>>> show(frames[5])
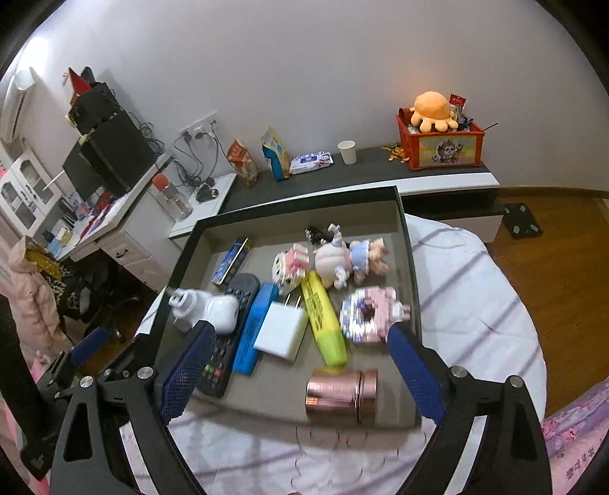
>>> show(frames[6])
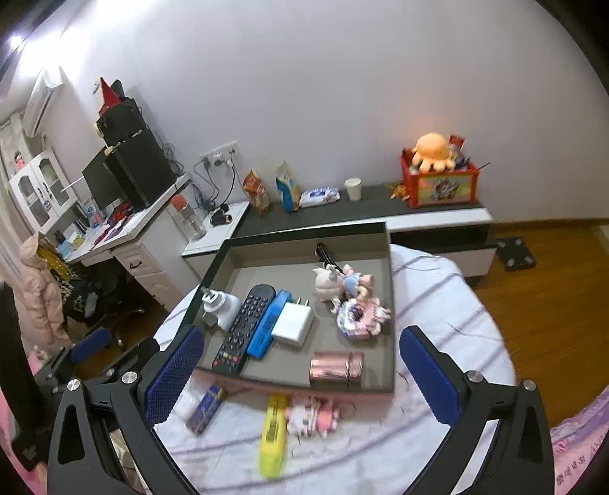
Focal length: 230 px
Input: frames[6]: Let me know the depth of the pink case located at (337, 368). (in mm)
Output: 206 mm
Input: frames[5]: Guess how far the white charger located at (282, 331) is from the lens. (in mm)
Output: 213 mm
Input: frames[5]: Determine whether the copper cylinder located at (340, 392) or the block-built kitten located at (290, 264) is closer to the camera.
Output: The copper cylinder
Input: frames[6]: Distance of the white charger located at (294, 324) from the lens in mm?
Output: 283 mm
